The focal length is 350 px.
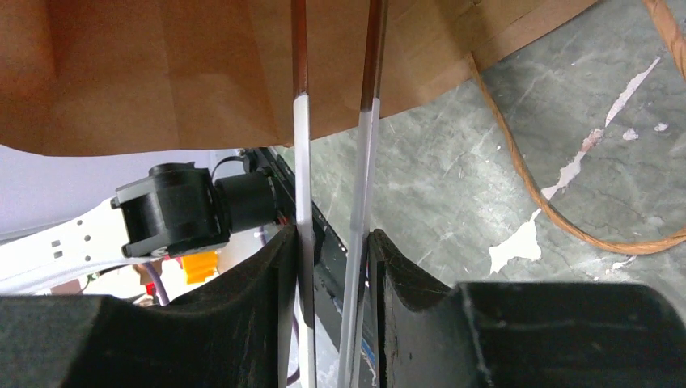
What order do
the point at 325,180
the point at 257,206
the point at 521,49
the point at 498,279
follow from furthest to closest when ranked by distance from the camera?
the point at 257,206
the point at 325,180
the point at 498,279
the point at 521,49

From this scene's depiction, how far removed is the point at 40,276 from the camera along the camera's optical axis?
1.033ft

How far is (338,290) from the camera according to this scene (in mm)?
339

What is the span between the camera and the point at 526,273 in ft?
0.553

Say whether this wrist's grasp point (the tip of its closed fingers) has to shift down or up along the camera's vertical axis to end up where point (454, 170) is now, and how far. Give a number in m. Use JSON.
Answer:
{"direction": "up", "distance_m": 0.031}

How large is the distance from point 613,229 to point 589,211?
0.41 inches

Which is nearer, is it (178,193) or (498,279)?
(498,279)

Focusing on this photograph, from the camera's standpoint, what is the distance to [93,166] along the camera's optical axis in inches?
22.12

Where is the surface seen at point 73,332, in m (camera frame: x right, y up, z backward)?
(-0.026, -0.013, -0.033)

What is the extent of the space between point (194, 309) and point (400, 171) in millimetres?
181

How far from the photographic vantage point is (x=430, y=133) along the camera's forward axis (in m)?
0.201

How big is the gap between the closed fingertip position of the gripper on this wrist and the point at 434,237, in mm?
89

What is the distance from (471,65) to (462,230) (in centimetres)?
8.8

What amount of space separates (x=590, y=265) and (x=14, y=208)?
706mm

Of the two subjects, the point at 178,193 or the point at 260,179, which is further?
the point at 260,179

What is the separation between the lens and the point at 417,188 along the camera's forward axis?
0.220 m

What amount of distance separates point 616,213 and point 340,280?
239mm

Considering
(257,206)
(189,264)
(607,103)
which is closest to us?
(607,103)

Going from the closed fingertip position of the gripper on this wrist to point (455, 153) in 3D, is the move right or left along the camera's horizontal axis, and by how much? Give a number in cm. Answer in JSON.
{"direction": "right", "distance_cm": 6.3}

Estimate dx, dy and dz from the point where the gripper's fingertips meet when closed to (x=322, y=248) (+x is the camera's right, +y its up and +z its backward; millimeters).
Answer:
(-21, -37, -199)

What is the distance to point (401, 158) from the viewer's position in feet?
0.743

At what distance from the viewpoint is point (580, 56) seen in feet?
0.428

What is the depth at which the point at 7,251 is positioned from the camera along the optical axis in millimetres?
317

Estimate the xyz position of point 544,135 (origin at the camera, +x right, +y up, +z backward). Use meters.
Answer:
(0.083, 0.024, -0.148)

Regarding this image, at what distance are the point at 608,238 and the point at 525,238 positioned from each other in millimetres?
35

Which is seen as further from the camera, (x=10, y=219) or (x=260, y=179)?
(x=10, y=219)

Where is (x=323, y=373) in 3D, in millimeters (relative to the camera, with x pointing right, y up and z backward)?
(-30, -207, -400)
